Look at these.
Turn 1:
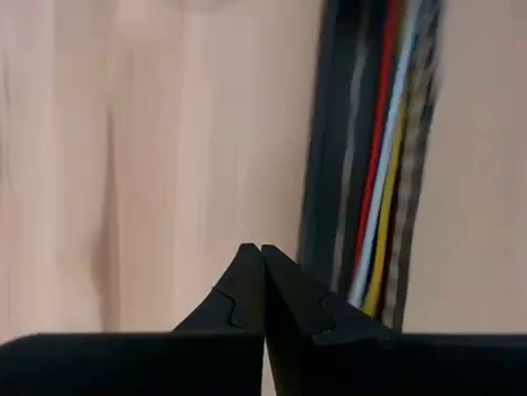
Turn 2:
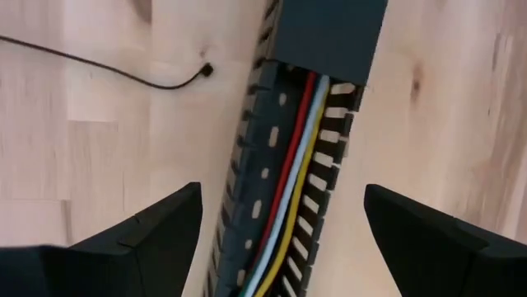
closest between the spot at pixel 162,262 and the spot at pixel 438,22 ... spot at pixel 162,262
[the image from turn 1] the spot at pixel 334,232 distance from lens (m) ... 0.214
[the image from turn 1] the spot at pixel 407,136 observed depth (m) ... 0.210
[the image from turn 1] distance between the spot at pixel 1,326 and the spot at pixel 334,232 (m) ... 0.235
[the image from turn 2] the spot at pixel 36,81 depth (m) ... 0.143
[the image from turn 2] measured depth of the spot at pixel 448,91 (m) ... 0.202
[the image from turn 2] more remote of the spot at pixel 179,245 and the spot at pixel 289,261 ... spot at pixel 289,261
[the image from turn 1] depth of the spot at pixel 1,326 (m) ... 0.230
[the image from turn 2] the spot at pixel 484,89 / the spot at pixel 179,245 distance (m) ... 0.249
